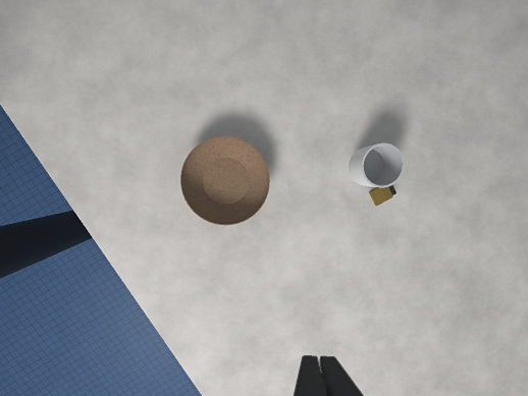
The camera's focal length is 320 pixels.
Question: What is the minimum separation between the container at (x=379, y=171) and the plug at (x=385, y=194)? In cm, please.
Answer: about 0.5 cm

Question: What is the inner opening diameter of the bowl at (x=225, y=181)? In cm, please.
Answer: about 11.6 cm

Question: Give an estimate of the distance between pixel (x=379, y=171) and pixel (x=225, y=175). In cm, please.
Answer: about 22.6 cm

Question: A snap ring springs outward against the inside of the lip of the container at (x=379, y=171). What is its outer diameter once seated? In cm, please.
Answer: about 5.3 cm

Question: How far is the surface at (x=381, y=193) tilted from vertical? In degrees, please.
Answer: about 89°

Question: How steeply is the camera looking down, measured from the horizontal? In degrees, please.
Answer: about 84°

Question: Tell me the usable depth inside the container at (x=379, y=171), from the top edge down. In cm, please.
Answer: about 5.1 cm

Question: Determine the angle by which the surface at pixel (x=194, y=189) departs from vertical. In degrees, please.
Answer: about 45°

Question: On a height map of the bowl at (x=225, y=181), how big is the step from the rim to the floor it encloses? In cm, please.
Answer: about 3.2 cm

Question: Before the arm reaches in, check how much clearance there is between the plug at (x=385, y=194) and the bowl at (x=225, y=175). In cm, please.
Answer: about 15.4 cm

